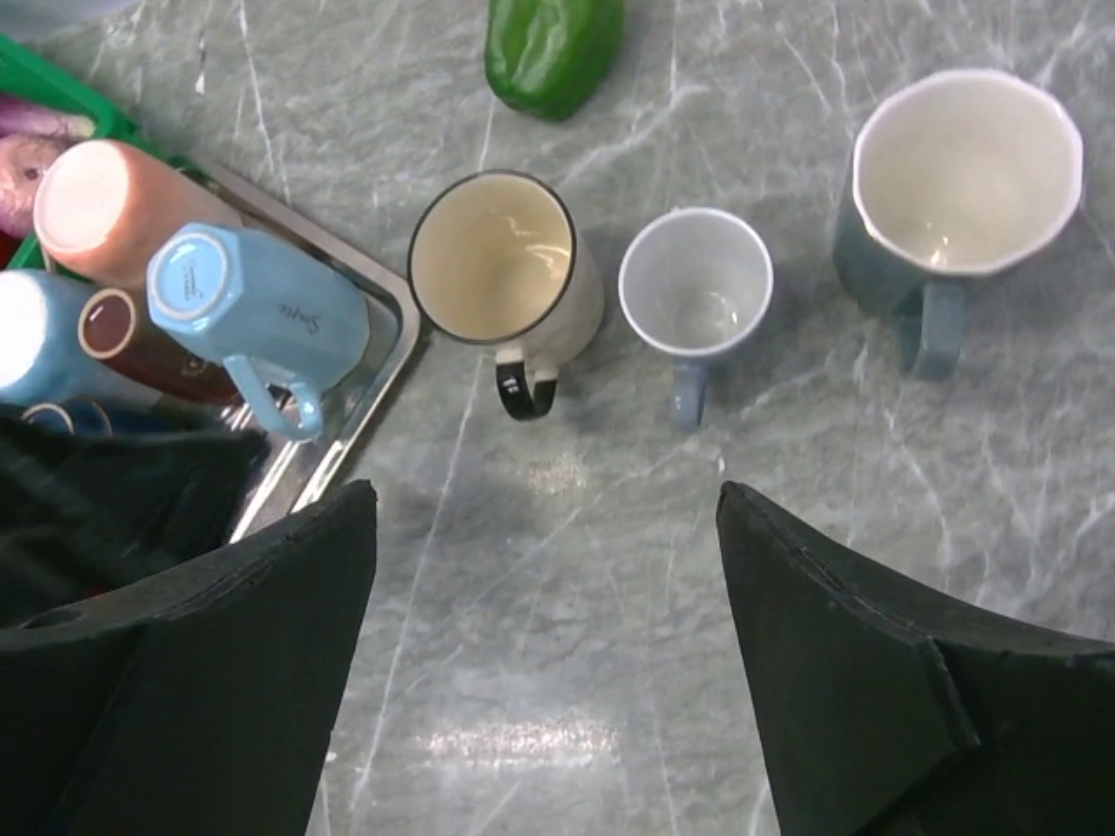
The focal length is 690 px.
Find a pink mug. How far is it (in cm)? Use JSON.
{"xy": [110, 201], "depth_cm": 39.7}
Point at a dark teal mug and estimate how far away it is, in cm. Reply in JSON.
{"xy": [957, 182], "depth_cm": 29.2}
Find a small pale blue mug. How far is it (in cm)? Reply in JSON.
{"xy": [692, 288], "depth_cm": 37.5}
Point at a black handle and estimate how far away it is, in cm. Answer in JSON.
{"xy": [513, 387], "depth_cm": 33.3}
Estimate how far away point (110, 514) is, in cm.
22.2
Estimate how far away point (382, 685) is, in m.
0.409
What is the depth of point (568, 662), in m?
0.384
